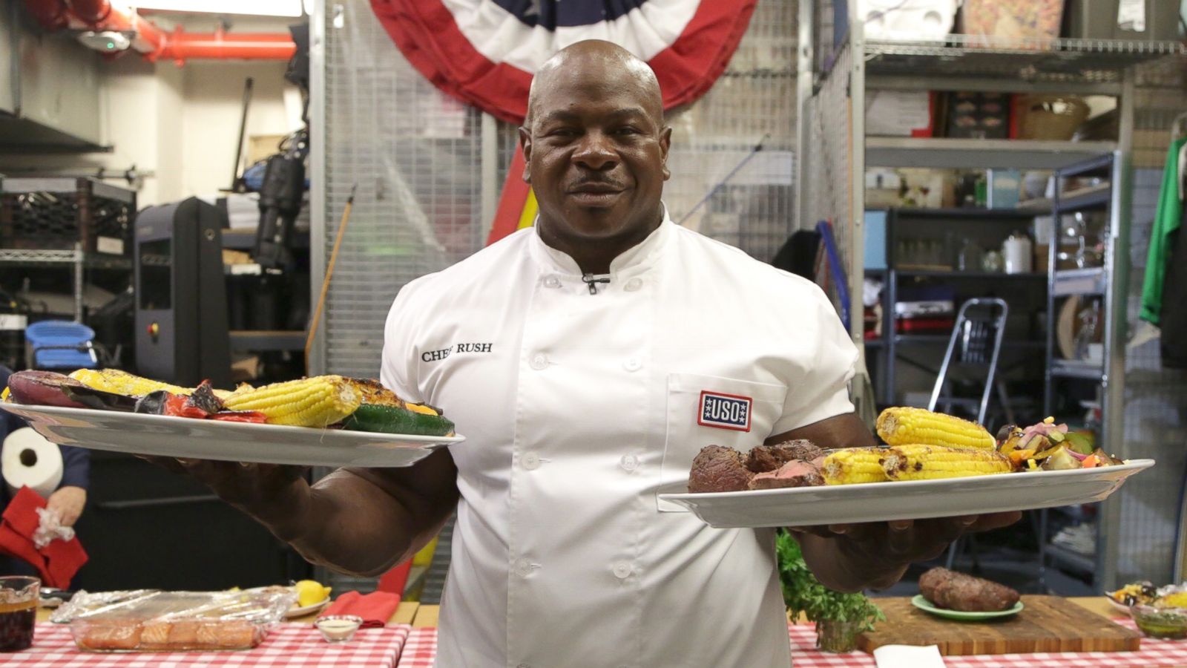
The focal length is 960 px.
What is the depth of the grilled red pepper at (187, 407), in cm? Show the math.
Edge pixels: (164, 408), (211, 413)
Actual size ~ 5.2 cm
Apparent size = sqrt((211 - 164)**2 + (413 - 408)**2) = 47 px
Distance = focal length * actual size / apparent size = 960 * 5.2 / 47 = 106.2 cm
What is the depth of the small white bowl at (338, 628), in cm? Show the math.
Edge pixels: (314, 625), (360, 626)
Actual size ~ 10.3 cm
Apparent size = sqrt((360 - 314)**2 + (626 - 625)**2) = 46 px
Distance = focal length * actual size / apparent size = 960 * 10.3 / 46 = 215.0 cm
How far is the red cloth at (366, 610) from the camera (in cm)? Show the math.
Edge pixels: (321, 616), (400, 598)
Actual size ~ 19.9 cm
Apparent size = sqrt((400 - 321)**2 + (616 - 598)**2) = 81 px
Distance = focal length * actual size / apparent size = 960 * 19.9 / 81 = 235.9 cm
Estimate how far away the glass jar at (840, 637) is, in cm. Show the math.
Edge pixels: (816, 637), (858, 637)
Actual size ~ 9.0 cm
Apparent size = 858 - 816 = 42 px
Distance = focal length * actual size / apparent size = 960 * 9.0 / 42 = 205.7 cm
